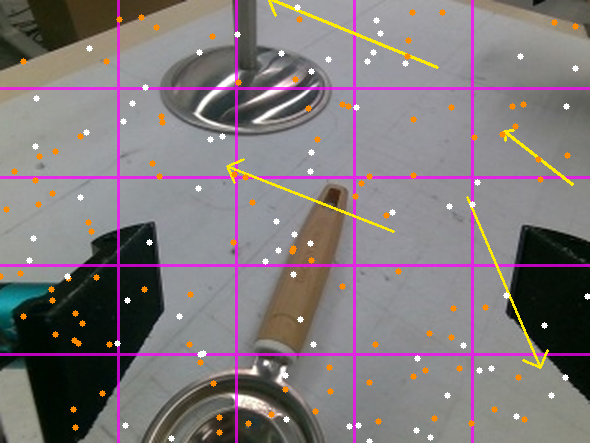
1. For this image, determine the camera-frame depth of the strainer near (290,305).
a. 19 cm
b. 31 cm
a.
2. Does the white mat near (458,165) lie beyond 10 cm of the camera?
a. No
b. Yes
b.
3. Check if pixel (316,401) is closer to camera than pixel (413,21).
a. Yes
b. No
a.
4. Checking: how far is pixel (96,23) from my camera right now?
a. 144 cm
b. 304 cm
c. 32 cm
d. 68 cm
a.
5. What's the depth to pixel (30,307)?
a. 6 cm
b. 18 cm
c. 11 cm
a.
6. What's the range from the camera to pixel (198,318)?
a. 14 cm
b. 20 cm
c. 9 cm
b.
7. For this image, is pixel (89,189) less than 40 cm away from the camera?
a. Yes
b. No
a.
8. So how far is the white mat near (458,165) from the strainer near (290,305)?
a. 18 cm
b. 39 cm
a.
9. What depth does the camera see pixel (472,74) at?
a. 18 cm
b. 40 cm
b.
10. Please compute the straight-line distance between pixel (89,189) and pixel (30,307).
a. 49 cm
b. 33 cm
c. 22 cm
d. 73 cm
c.
